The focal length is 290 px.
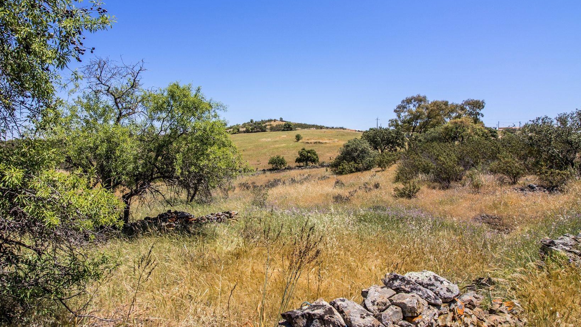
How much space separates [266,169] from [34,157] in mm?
46418

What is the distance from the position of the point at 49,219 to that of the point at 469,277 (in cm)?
632

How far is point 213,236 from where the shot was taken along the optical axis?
287 inches

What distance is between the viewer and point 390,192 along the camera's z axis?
695 inches

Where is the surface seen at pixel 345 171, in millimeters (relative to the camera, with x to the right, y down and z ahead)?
(5680, 853, 30754)

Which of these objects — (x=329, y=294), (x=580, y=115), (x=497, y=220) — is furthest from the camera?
(x=580, y=115)

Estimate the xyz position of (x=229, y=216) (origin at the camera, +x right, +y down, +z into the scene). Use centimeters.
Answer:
(-215, 187, 1003)

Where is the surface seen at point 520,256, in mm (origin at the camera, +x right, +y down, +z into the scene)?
(4598, 1862, 6006)

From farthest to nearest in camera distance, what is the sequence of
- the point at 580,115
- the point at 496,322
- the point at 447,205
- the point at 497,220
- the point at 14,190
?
the point at 580,115
the point at 447,205
the point at 497,220
the point at 496,322
the point at 14,190

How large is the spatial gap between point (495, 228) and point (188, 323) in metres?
10.4

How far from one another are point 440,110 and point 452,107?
3.96m

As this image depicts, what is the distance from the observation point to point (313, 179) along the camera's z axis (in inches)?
1135

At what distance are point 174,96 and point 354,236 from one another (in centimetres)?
635

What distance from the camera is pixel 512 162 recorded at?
16769 mm

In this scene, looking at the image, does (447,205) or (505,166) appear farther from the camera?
(505,166)

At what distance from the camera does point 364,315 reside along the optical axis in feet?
9.67

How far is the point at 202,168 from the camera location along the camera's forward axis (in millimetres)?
8220

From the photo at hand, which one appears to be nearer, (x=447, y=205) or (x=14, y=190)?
(x=14, y=190)

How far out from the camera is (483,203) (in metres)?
13.0

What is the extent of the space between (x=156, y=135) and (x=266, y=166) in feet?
144

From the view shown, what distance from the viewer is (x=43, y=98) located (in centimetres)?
323

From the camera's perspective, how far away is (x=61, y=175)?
10.4 ft

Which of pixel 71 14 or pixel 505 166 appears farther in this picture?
pixel 505 166
